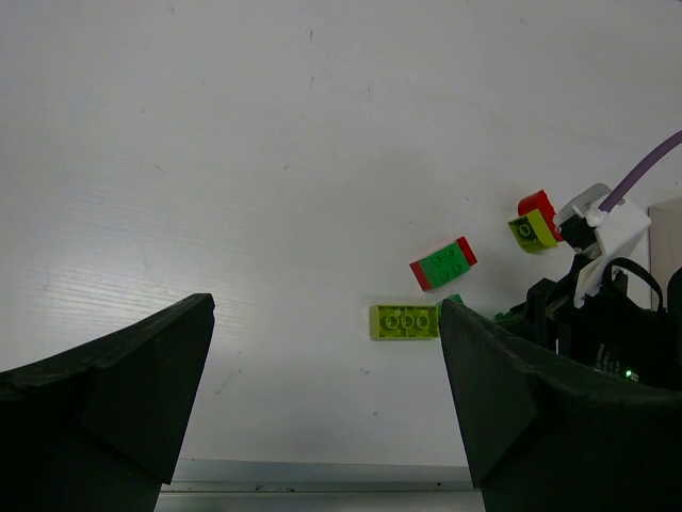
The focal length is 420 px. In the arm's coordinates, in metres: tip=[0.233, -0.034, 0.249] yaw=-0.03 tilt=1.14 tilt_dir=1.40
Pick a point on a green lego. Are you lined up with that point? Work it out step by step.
Green lego: pixel (391, 322)
Going straight down, the gripper lands at: (254, 337)
Offset right in the picture ≈ 0.127 m
Offset up in the picture ≈ 0.016 m
Picture right, in the arm's axes = (cos(yaw), sin(yaw)) = (cos(-0.03), sin(-0.03)) = (1.000, -0.030)
Picture up, in the arm's axes = (-sin(yaw), cos(yaw)) = (0.030, 1.000)
Move = offset right · picture right + offset up · picture up = 0.127 · (1.000, -0.030) + 0.016 · (0.030, 1.000) = (0.127, 0.012) m
Goal = tip + move = (0.233, -0.034) + (0.127, 0.012) = (0.360, -0.022) m
Length of the move = √(0.127² + 0.012²) = 0.128 m
Lined up (within 0.02 m)? 0.128 ≥ 0.02, so no
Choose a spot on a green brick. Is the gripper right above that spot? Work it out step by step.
Green brick: pixel (441, 267)
Going straight down, the gripper lands at: (254, 337)
Offset right in the picture ≈ 0.166 m
Offset up in the picture ≈ 0.067 m
Picture right, in the arm's axes = (cos(yaw), sin(yaw)) = (cos(-0.03), sin(-0.03)) = (1.000, -0.030)
Picture up, in the arm's axes = (-sin(yaw), cos(yaw)) = (0.030, 1.000)
Move = offset right · picture right + offset up · picture up = 0.166 · (1.000, -0.030) + 0.067 · (0.030, 1.000) = (0.168, 0.062) m
Goal = tip + move = (0.233, -0.034) + (0.168, 0.062) = (0.401, 0.028) m
Length of the move = √(0.168² + 0.062²) = 0.179 m
Lined up (within 0.02 m)? 0.179 ≥ 0.02, so no
